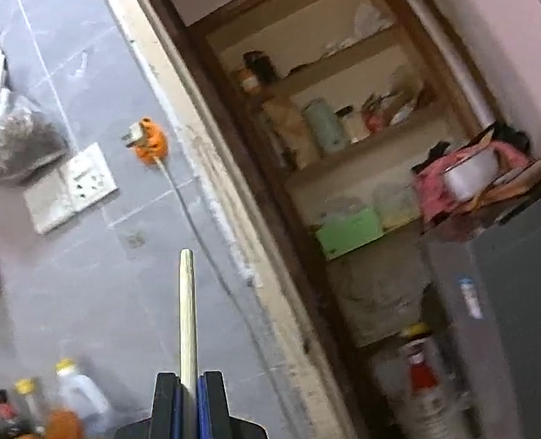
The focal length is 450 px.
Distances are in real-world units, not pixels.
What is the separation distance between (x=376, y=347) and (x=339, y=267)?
373mm

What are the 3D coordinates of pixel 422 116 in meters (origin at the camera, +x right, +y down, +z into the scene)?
(0.666, -0.446, 1.835)

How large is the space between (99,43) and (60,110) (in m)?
0.131

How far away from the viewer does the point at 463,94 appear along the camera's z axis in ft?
5.551

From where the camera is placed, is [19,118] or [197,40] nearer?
[19,118]

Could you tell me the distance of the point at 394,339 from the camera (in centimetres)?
177.8

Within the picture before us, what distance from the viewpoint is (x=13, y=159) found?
0.617m

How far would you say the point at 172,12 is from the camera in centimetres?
136.6

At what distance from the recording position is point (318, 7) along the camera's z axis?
195.0cm

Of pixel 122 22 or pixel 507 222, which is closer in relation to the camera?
pixel 122 22

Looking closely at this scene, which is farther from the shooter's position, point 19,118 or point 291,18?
point 291,18

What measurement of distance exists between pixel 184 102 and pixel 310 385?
1.506 feet

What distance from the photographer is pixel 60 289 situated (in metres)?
0.682

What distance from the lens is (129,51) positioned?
2.166 ft

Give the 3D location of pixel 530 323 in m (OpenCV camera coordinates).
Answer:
(0.597, 0.208, 0.874)

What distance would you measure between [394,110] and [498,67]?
1.840ft

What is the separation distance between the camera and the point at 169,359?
2.131 feet
